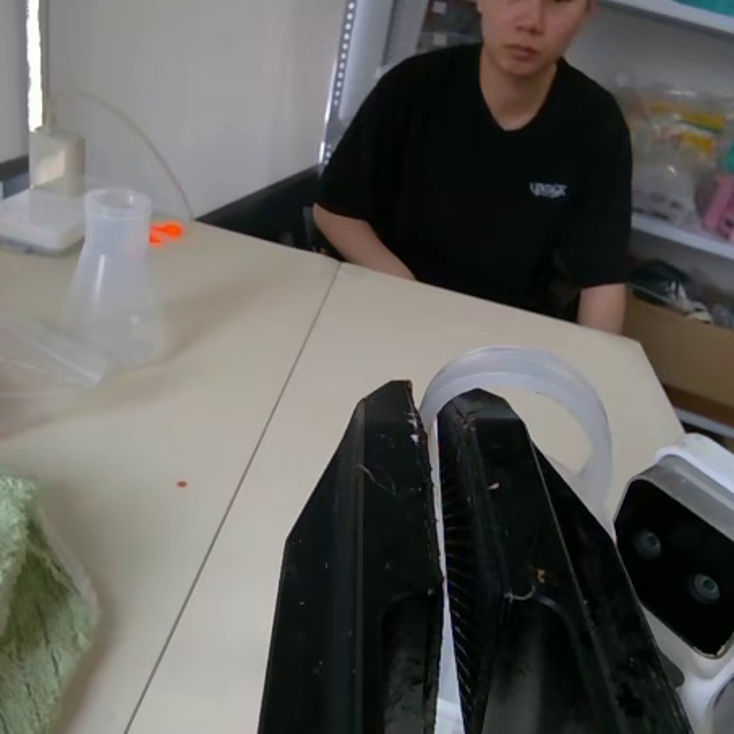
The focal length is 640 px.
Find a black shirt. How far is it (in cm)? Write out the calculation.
Pixel: (519, 179)
Edge pixels: (338, 148), (628, 199)
Size in pixels = √((628 − 338)² + (199 − 148)²) = 294 px
Actual size ≈ 46.8 cm
Depth = focal length × actual size / size in pixels = 640 × 46.8 / 294 = 101.9 cm
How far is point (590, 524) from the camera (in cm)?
6.9
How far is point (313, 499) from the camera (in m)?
0.073
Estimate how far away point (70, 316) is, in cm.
49.9
